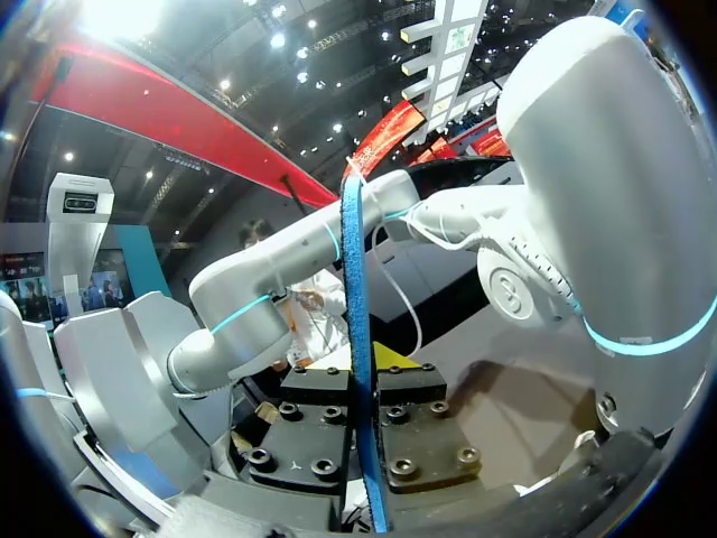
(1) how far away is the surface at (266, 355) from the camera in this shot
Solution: Around 12.6 in
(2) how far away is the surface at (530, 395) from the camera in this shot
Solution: Around 13.2 in
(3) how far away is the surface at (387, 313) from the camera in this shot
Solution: Around 103.4 in
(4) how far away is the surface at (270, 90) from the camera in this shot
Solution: Around 159.3 in
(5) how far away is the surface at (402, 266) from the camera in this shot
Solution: Around 100.7 in
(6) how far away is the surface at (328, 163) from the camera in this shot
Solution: Around 269.5 in
